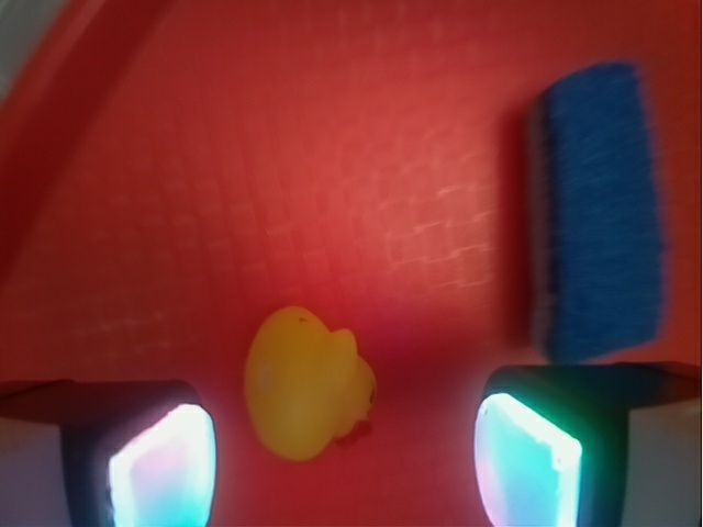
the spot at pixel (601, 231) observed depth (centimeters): 8
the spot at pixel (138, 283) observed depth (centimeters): 10
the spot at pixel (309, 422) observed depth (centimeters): 8
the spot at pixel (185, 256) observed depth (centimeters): 10
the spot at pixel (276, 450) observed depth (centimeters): 8
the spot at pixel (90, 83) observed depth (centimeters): 9
